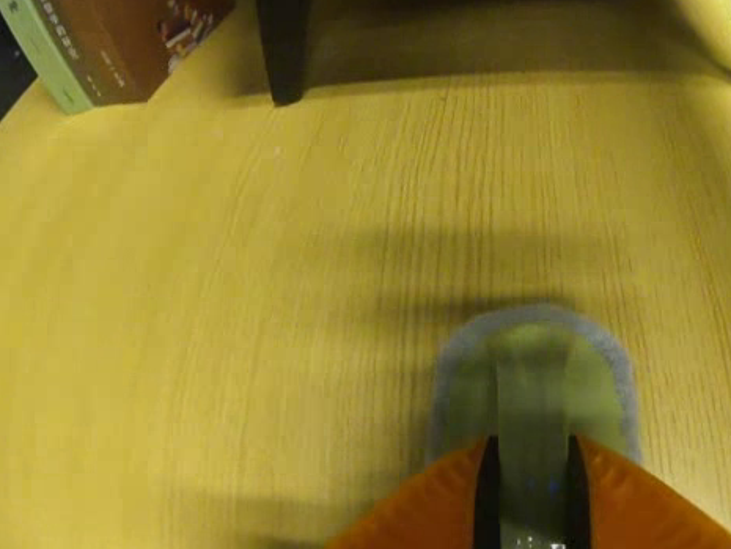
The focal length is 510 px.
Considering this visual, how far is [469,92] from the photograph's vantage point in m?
0.30

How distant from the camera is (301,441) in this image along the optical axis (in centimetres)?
21.4

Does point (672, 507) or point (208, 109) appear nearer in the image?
point (672, 507)

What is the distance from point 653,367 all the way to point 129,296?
0.28 m

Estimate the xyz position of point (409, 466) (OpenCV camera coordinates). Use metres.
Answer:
(0.013, 0.088, 0.195)

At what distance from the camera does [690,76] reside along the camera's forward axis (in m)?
0.27

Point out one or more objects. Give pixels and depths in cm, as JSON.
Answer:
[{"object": "wooden bench", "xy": [178, 274], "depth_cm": 28.6}]

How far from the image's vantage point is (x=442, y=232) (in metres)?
0.25

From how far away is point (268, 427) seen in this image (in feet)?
0.73

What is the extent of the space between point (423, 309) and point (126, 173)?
265 millimetres

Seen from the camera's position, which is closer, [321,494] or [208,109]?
[321,494]

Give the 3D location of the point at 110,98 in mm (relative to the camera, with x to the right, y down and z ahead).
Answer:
(-255, -172, 418)

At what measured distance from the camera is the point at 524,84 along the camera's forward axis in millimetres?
294

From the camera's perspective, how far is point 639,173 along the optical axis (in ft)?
0.78

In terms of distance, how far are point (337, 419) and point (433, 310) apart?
0.07 m

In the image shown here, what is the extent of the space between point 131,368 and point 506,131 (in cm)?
26.3

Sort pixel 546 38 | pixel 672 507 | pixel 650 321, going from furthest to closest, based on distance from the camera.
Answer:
pixel 546 38
pixel 650 321
pixel 672 507

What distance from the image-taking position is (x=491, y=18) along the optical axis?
0.34m
